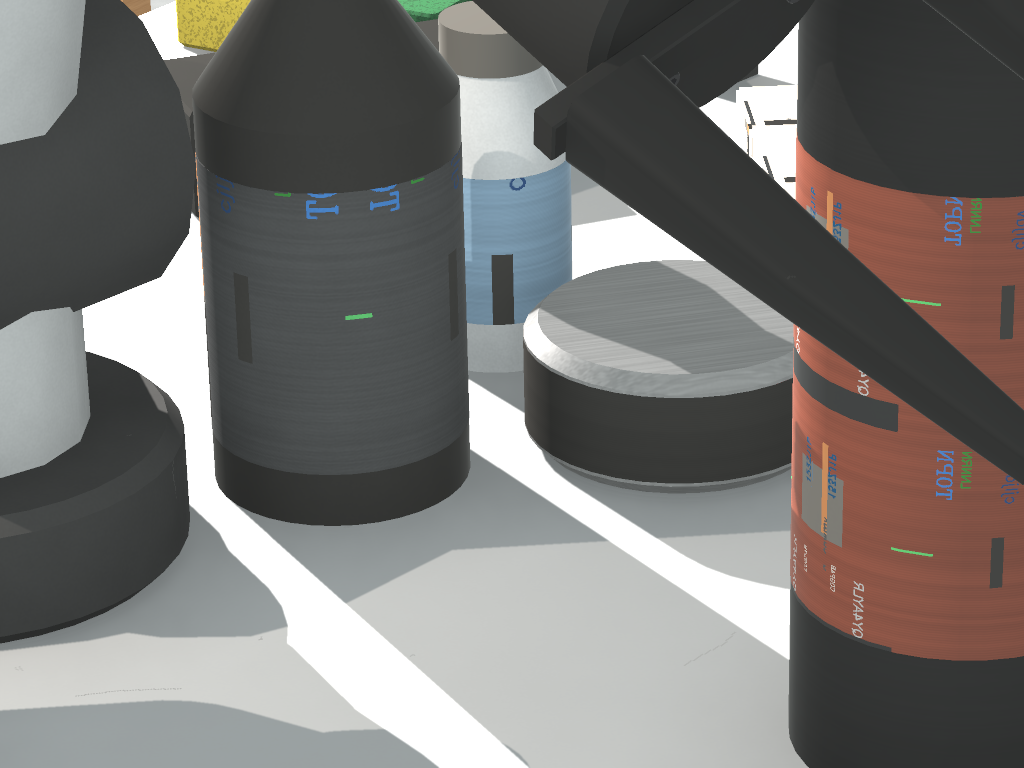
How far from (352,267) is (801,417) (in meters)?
0.16

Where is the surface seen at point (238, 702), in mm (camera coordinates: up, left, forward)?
(-76, 66, 867)

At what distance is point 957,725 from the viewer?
2.639ft

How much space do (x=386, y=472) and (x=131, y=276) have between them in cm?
8.7

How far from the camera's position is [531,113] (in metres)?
1.01

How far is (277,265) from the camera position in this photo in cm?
92.1

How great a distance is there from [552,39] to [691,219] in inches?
1.97

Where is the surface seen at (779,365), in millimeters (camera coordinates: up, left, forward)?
(5, -71, 956)

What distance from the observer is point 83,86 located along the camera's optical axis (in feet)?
2.89

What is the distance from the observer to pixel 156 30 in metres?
1.31

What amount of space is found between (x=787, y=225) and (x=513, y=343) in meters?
0.38

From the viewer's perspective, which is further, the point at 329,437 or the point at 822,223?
the point at 329,437

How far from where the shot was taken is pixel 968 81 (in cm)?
74.0

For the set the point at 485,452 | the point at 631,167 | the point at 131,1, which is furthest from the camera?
the point at 131,1

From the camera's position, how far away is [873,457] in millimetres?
784

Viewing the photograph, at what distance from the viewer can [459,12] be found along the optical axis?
3.334ft
